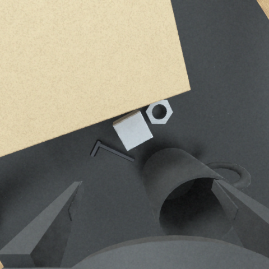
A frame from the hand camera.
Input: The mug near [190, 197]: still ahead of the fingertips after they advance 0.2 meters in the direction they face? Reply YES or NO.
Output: NO
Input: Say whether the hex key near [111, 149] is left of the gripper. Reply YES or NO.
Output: YES
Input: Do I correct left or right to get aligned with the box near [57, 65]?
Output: left
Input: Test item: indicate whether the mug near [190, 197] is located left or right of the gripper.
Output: right
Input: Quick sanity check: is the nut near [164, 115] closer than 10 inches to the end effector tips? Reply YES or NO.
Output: YES
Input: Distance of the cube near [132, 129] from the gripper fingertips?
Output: 8.5 centimeters
